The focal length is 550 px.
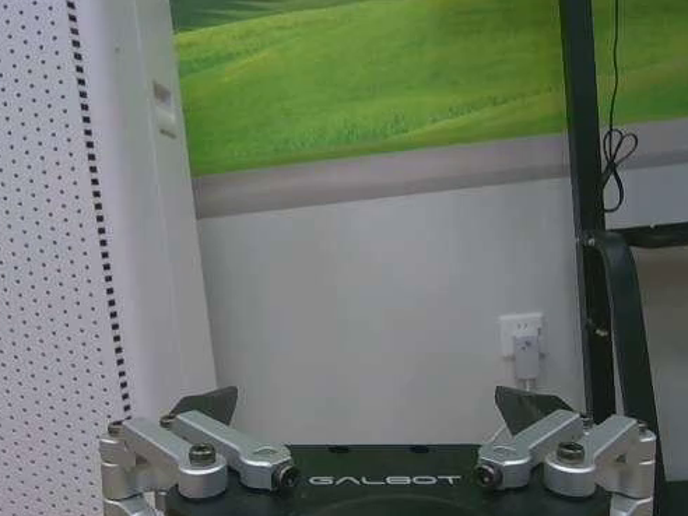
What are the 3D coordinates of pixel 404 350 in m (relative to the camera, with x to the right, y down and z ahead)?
(0.123, 0.187, 1.113)

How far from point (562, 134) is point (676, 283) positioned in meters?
0.366

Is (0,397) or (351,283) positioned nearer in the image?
(0,397)

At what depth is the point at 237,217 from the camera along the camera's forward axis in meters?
1.109

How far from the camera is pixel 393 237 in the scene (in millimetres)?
1096

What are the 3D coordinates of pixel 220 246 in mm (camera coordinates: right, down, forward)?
(-250, -22, 1116)

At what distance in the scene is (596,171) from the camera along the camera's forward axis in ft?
3.096

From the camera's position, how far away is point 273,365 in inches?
44.49

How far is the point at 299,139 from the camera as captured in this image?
109.1cm

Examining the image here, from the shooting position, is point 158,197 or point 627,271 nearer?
point 158,197

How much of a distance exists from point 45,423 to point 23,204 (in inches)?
10.22

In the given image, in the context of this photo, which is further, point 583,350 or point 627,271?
point 583,350

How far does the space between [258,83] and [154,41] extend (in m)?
0.312

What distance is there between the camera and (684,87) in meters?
1.046

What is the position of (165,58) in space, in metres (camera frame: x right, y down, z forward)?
(-0.270, -0.303, 0.838)

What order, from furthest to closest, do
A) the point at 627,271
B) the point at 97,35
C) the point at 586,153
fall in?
the point at 586,153 > the point at 627,271 > the point at 97,35

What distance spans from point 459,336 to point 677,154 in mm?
542

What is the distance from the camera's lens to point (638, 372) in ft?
2.679

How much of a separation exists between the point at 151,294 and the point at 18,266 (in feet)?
0.497

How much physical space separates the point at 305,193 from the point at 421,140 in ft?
0.818

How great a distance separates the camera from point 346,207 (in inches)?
43.17

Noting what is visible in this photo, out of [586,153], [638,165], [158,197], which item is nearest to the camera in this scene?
[158,197]

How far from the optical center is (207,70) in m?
1.090
